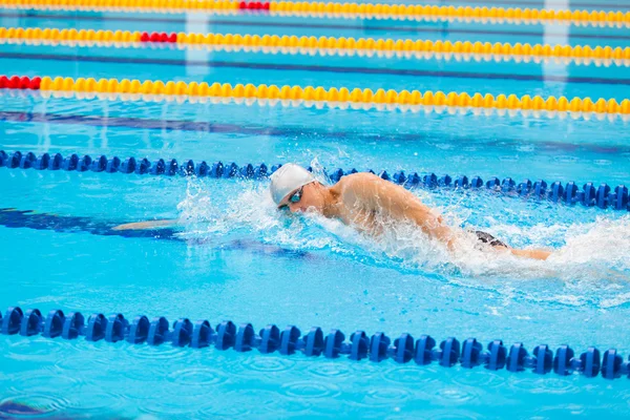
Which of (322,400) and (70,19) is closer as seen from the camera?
(322,400)

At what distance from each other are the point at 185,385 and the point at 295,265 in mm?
2348

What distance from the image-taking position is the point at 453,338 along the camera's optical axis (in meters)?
6.43

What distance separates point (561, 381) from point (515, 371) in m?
0.17

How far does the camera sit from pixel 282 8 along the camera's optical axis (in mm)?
22359

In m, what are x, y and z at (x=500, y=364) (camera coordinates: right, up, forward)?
(0.63, -0.52, 6.34)

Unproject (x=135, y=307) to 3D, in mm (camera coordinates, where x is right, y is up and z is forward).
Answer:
(-699, -379, 7340)

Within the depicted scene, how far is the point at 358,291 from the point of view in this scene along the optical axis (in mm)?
7750

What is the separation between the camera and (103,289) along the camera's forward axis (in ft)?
25.4

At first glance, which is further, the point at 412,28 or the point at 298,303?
the point at 412,28

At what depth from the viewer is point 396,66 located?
17.2m

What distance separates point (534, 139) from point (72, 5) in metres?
10.6

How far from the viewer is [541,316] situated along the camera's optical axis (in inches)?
283

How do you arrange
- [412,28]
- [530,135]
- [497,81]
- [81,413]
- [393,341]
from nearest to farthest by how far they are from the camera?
[81,413], [393,341], [530,135], [497,81], [412,28]

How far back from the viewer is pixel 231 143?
1218cm

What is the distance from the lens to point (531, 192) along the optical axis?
10.3 meters

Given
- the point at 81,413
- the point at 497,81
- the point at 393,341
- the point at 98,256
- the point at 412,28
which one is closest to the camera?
the point at 81,413

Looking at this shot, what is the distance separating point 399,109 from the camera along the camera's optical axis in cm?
1423

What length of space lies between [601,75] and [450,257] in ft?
30.2

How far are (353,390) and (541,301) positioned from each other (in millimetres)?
1533

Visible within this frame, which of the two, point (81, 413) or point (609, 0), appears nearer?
point (81, 413)

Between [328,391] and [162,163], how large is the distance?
501 centimetres

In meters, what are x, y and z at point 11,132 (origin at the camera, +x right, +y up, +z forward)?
(-2.03, 0.51, 12.54)
